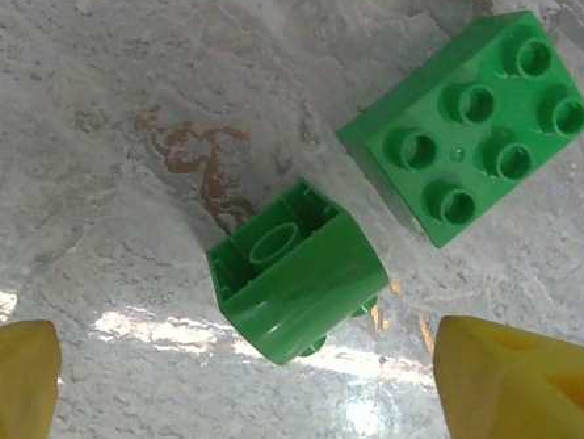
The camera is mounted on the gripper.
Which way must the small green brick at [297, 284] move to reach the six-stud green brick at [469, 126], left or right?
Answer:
right
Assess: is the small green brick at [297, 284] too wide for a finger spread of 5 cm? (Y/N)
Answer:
N
